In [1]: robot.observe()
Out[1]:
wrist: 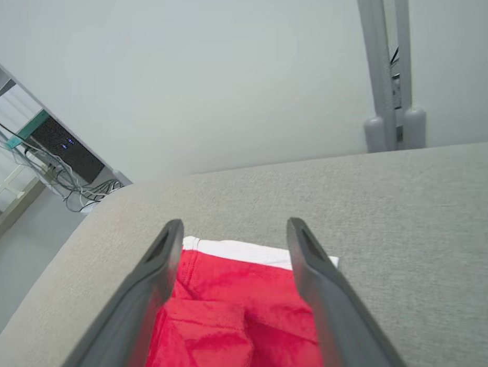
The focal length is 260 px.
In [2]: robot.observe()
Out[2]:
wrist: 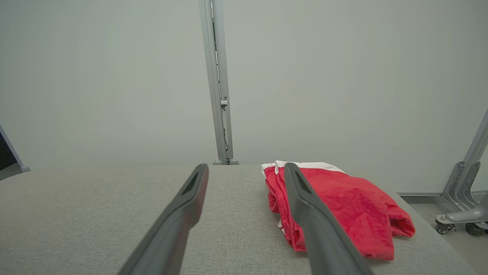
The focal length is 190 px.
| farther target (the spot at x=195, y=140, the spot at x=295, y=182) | the spot at x=195, y=140 |
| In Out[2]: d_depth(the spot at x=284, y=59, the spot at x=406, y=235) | 14.8 in |
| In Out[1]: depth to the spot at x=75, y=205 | 58.6 in |
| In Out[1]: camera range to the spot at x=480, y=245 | 8.1 in |
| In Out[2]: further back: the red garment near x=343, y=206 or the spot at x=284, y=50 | the spot at x=284, y=50 |
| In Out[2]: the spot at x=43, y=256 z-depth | 10.1 in |
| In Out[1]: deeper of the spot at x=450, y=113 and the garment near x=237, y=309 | the spot at x=450, y=113 |
